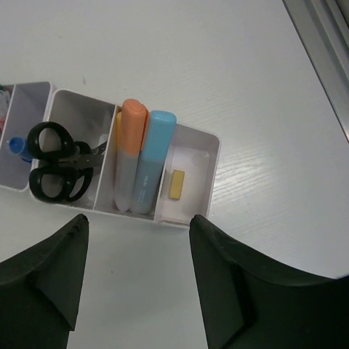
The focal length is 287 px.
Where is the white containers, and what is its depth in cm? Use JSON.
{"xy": [215, 155], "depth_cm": 28.5}
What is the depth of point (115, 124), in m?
0.246
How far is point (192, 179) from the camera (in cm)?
34.0
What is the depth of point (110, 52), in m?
0.374
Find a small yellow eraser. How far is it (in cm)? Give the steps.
Location: (177, 184)
Edges: (173, 199), (179, 170)
Size in pixels = √((179 - 173)² + (199 - 170)²) = 30 px
True size ≈ 3.4 cm
Depth = focal length × true size / size in pixels = 287 × 3.4 / 30 = 32.5 cm
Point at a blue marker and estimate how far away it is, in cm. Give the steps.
Location: (153, 164)
Edges: (139, 159), (164, 165)
Size in pixels = √((164 - 139)² + (165 - 159)²) = 26 px
True size ≈ 2.3 cm
Depth = focal length × true size / size in pixels = 287 × 2.3 / 26 = 25.4 cm
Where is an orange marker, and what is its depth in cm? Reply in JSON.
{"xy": [130, 149], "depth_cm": 23.4}
